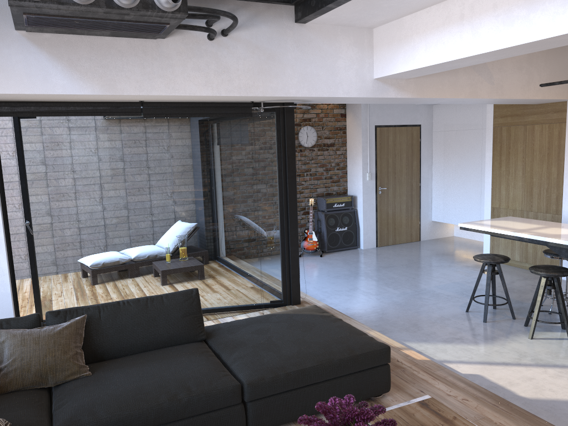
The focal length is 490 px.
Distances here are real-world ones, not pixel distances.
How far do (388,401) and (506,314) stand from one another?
2.65 meters

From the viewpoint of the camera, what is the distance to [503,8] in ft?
10.7

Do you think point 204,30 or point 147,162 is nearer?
point 204,30

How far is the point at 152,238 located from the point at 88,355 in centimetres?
194

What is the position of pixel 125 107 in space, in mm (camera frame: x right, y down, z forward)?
(-1327, -945, 4107)

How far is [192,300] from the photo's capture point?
3.31m

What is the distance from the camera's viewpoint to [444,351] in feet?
14.2

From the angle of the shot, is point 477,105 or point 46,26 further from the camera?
point 477,105

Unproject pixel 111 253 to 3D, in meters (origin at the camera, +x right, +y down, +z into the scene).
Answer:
(-1.67, 0.32, 4.77)

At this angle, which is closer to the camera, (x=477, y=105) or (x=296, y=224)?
(x=296, y=224)

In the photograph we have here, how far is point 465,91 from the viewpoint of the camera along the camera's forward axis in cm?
509

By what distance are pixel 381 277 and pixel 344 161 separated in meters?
2.74

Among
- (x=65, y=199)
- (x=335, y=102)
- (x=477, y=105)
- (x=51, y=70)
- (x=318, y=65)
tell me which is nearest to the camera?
(x=51, y=70)

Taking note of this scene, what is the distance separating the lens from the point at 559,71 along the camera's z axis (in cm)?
567

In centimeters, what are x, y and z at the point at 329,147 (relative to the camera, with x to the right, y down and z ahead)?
(79, -127, 859)

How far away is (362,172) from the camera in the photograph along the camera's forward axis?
331 inches

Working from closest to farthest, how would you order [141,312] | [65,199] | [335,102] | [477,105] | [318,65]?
1. [141,312]
2. [318,65]
3. [65,199]
4. [335,102]
5. [477,105]

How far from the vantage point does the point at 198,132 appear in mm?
4733

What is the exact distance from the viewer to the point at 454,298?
18.8 feet

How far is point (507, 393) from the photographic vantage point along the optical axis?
356 cm

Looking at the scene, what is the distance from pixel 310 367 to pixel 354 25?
9.89 ft

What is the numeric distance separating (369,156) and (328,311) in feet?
13.1

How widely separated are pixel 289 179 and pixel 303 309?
1533mm
